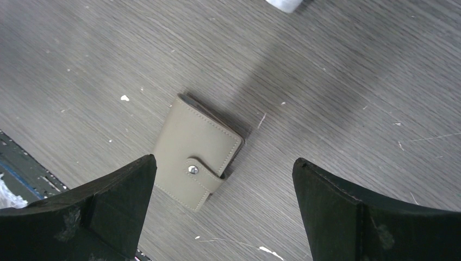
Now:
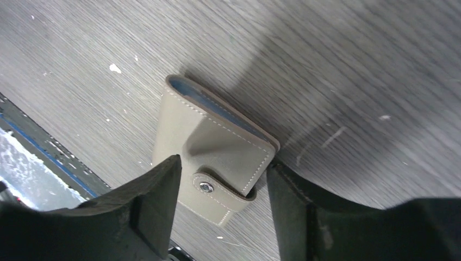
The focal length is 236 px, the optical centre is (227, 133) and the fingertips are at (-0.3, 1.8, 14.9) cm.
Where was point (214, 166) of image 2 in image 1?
[200, 152]
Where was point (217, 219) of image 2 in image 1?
[194, 204]
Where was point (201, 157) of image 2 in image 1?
[192, 146]
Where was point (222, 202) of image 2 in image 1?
[202, 183]
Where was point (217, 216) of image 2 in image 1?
[195, 199]
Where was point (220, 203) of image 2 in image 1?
[201, 184]
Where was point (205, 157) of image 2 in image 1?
[195, 146]
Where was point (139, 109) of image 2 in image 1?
[138, 126]
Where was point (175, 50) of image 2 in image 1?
[169, 81]
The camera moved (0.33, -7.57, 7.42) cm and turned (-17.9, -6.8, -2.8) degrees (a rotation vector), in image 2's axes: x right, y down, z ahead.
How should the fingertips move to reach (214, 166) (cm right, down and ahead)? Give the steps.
In image 1: (200, 152)
Lens distortion: small
With the camera's turn undone = (200, 152) rotated by (17.9, 6.8, 2.8) degrees = (229, 77)
Shift in y = 77 - 166 = -89 px
Pixels from centre = 77 - 133 = -56 px
Depth = (focal length * move down - pixels from centre * move ahead) / shift = (236 * (-7.57) - (-56) * 7.42) / (-89) = (-1786.52 - (-415.52)) / (-89) = -1371 / (-89) = 15.4 cm
Right of the camera = (x - centre x) * depth / focal length = (214 - 227) * 15.4 / 236 = -0.8 cm
Down from the camera = (y - centre y) * depth / focal length = (166 - 133) * 15.4 / 236 = 2.2 cm
Offset = (right, down, depth) - fingertips = (-0.8, 2.2, 15.4) - (-0.3, 1.8, 14.9) = (-0.5, 0.4, 0.5) cm
Between the fingers? yes
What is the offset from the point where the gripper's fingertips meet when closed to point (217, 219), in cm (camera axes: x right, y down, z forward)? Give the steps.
In image 1: (194, 204)
Lens distortion: small
With the camera's turn undone = (194, 204) rotated by (17.9, 6.8, 2.8) degrees = (222, 127)
Shift in y = 127 - 219 = -92 px
Pixels from centre = 127 - 133 = -6 px
Depth = (focal length * move down - pixels from centre * move ahead) / shift = (236 * (-7.57) - (-6) * 7.42) / (-92) = (-1786.52 - (-44.52)) / (-92) = -1742 / (-92) = 18.9 cm
Right of the camera = (x - centre x) * depth / focal length = (217 - 227) * 18.9 / 236 = -0.8 cm
Down from the camera = (y - centre y) * depth / focal length = (219 - 133) * 18.9 / 236 = 6.9 cm
Offset = (right, down, depth) - fingertips = (-0.8, 6.9, 18.9) - (-0.3, 1.8, 14.9) = (-0.5, 5.1, 4.0) cm
Between the fingers? no
